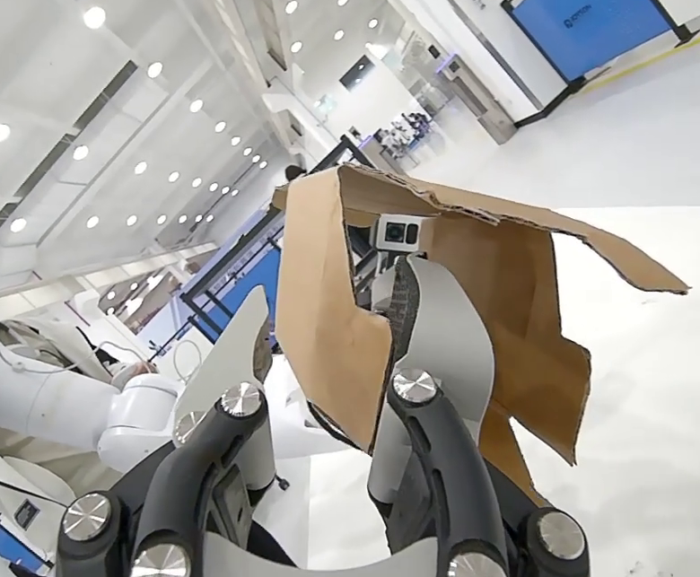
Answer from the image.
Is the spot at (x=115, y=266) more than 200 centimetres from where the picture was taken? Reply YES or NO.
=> YES
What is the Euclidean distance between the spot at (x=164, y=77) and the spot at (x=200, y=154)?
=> 115 centimetres
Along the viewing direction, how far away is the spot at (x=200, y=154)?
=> 598 centimetres
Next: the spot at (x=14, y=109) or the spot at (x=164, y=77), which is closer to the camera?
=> the spot at (x=14, y=109)
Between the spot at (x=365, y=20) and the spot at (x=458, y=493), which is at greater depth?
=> the spot at (x=365, y=20)
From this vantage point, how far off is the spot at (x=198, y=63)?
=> 529 centimetres
